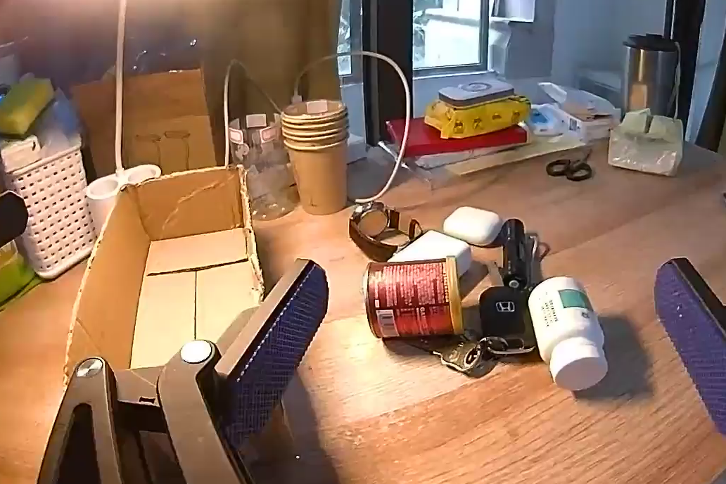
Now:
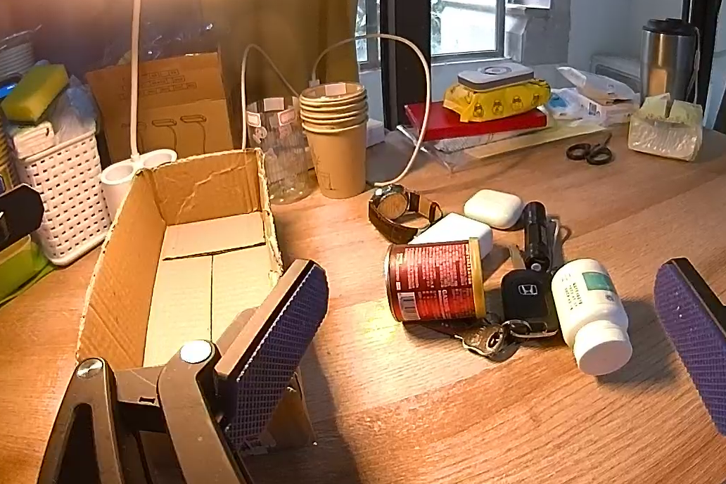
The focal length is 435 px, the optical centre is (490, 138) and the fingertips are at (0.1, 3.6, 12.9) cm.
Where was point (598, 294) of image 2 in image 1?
[574, 312]
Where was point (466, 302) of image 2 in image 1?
[443, 319]
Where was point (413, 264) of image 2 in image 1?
[391, 282]
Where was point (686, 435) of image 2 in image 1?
[662, 449]
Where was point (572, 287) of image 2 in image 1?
[549, 305]
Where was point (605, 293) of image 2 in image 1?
[580, 311]
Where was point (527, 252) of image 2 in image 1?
[505, 269]
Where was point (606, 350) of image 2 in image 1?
[581, 366]
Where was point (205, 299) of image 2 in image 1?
[190, 314]
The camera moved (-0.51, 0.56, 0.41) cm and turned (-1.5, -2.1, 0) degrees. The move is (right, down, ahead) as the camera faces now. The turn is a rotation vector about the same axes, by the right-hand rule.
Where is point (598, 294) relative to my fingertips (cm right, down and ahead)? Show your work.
Match in image 1: (574, 312)
Lens distortion: small
With the camera's turn undone = (574, 312) rotated by (1.5, 2.1, 0) degrees = (590, 300)
Disparity in x = 590 − 598 = -8 px, too small to triangulate
Depth by eye ≈ 25.2 cm
Right of the camera ≈ 6.7 cm
Down from the camera ≈ 9.7 cm
Offset = (right, down, depth) − fingertips = (6.7, 9.7, 25.2) − (0.1, 3.6, 12.9) = (6.6, 6.1, 12.3) cm
Between the fingers? no
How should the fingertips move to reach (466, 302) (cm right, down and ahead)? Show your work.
Match in image 1: (443, 319)
Lens distortion: small
With the camera's turn undone = (443, 319) rotated by (1.5, 2.1, 0) degrees = (459, 305)
Disparity in x = 459 − 466 = -7 px, too small to triangulate
Depth by eye ≈ 25.8 cm
Right of the camera ≈ -1.5 cm
Down from the camera ≈ 10.2 cm
Offset = (right, down, depth) − fingertips = (-1.5, 10.2, 25.8) − (0.1, 3.6, 12.9) = (-1.6, 6.6, 12.9) cm
Between the fingers? no
